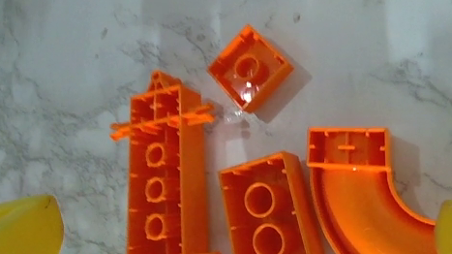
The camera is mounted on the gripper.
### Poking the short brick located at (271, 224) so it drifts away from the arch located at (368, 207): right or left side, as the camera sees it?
Right

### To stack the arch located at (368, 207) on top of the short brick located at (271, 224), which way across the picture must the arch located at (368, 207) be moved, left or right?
Left

